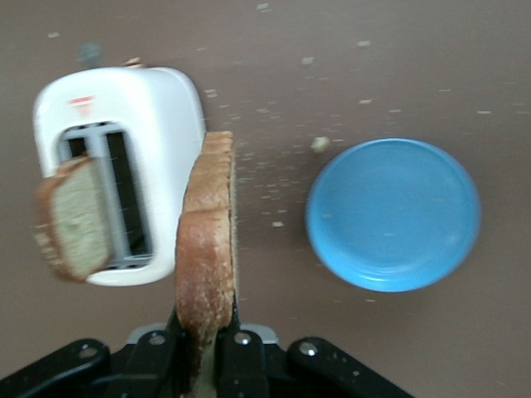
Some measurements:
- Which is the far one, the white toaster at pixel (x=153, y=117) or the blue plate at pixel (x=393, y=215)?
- The blue plate
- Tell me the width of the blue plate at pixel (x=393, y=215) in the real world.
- 20.5cm
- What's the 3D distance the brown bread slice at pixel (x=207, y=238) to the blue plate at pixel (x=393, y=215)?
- 42.8cm
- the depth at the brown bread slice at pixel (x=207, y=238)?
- 12.3cm
